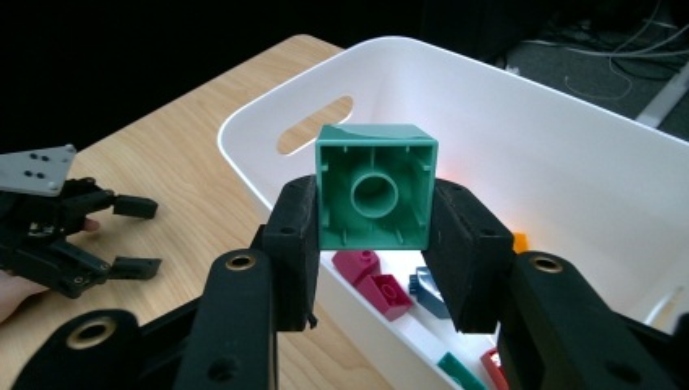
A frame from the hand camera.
Please report the distance between the lens and the spot at (322, 220). Use centimetres.
10.1
How much farther than the spot at (77, 90) is the spot at (507, 25) from the camera (centimetres)?
79.1
Need the farther of the spot at (571, 223) and the spot at (108, 251) from the camera.
spot at (108, 251)
distance from camera to the spot at (23, 319) (centimetres)?
33.0
